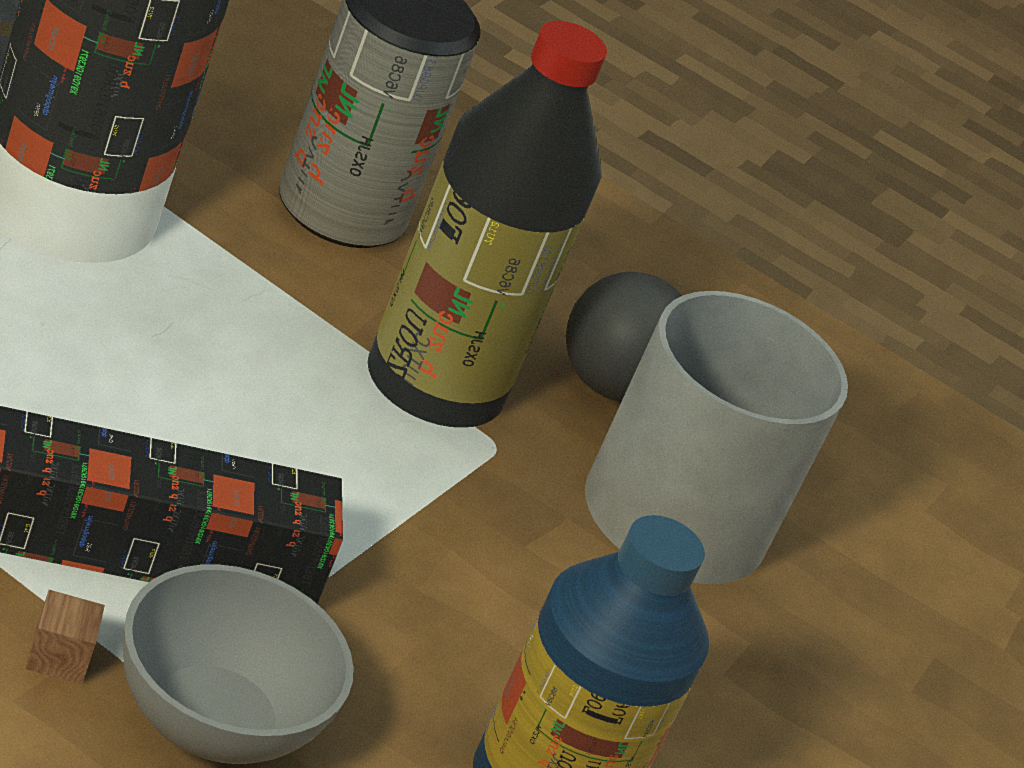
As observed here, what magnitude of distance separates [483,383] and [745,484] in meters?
0.132

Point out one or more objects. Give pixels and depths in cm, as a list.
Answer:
- bottle (605, 659): 108.6 cm
- bowl (234, 663): 115.1 cm

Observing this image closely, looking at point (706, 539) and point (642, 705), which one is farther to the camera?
point (706, 539)

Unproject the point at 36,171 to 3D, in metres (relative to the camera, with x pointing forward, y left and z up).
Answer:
(1.299, 0.212, 0.095)

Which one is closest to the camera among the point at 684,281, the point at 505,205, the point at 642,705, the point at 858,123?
the point at 642,705

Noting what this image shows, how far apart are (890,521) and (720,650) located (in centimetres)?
15.2

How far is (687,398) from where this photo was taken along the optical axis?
4.084ft

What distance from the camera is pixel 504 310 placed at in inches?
50.52

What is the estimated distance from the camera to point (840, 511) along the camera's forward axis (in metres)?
1.371

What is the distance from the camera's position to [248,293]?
1.350m

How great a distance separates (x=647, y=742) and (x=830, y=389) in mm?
237

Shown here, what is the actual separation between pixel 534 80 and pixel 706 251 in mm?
288

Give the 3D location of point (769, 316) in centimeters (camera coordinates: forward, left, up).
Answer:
(130.7, -11.6, 3.0)

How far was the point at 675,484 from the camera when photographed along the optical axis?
49.82 inches

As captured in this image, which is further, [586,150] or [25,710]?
[586,150]

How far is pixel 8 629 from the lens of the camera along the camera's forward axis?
3.722 ft

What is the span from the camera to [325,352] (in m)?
1.335

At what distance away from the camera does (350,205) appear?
1385 mm
